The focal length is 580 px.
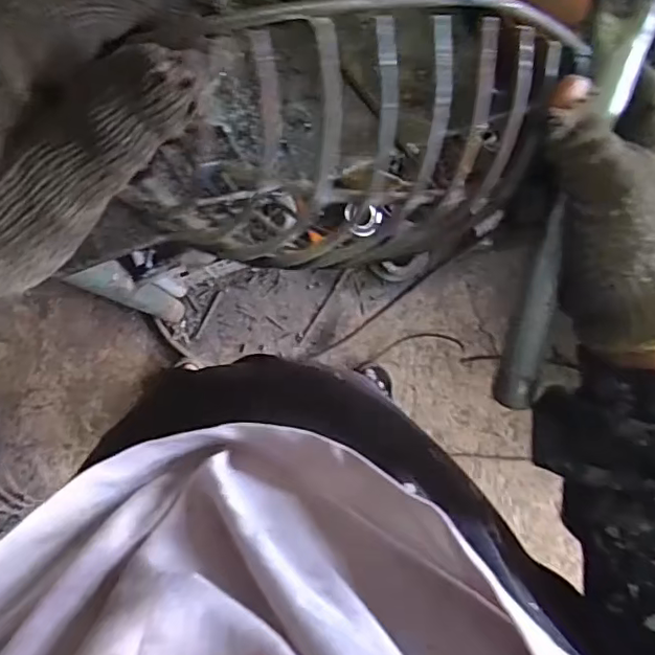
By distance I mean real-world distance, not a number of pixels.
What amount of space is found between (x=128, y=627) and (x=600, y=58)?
28.2cm

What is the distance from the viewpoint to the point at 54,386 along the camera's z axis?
1271 mm

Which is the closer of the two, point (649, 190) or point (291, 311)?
point (649, 190)

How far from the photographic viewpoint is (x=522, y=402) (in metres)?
0.333

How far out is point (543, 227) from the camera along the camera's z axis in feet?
0.944

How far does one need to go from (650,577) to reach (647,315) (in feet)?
0.412

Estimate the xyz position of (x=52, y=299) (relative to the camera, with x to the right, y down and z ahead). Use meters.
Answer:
(-0.602, -0.065, 1.249)

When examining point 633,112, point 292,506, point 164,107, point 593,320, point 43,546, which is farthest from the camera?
point 633,112

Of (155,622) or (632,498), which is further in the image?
(632,498)

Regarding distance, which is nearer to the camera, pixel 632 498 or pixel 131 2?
pixel 131 2

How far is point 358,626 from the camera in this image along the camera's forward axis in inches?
7.94

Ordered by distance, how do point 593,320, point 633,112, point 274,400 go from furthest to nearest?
point 633,112, point 274,400, point 593,320

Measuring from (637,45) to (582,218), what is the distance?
3.16 inches

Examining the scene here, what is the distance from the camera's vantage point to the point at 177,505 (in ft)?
0.829

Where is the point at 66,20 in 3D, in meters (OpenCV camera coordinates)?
(-0.080, -0.094, 0.163)

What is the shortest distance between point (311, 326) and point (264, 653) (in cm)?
112.4

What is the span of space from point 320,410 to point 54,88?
236mm

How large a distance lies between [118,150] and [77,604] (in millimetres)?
147

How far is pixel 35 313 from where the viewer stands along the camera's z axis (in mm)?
1250

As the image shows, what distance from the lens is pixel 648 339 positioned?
27.1 cm

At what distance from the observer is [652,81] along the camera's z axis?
1369mm

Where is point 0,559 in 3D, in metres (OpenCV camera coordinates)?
(-0.119, 0.082, 0.219)

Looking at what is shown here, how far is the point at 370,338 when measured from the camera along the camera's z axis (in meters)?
1.288
